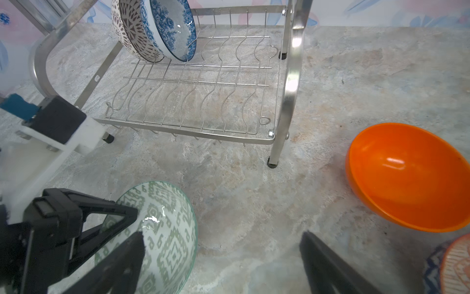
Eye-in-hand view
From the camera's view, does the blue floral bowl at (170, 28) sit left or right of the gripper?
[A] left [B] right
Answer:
[A] left
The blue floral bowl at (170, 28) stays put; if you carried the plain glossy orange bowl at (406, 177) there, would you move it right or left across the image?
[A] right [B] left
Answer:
[B] left
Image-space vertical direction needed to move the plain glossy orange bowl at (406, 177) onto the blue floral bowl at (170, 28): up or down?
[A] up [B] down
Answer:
[A] up
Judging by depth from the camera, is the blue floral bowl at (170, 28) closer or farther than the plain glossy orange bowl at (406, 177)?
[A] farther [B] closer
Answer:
[A] farther
